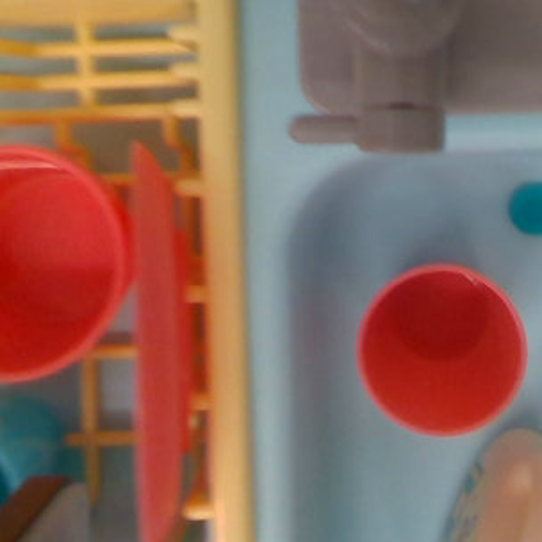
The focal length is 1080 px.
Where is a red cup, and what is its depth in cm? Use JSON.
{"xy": [443, 348], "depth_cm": 31.4}
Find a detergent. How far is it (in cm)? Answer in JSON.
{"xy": [514, 492], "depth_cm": 27.5}
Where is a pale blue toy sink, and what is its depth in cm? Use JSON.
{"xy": [323, 257], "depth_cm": 29.8}
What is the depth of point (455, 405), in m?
0.279
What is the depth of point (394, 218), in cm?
31.4
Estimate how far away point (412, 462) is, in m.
0.317
